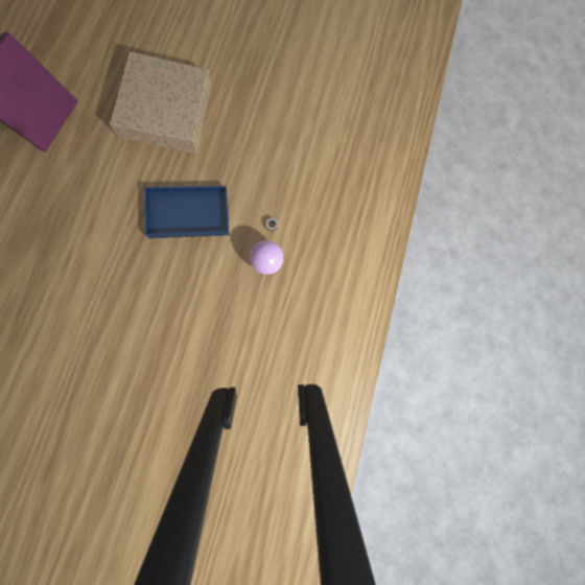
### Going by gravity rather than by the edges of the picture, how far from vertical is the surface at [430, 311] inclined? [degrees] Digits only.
90

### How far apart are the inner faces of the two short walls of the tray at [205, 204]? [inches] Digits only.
3.2

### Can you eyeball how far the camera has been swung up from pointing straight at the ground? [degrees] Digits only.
11

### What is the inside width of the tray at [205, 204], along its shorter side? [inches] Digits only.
2.0

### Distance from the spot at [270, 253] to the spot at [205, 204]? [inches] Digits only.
3.9

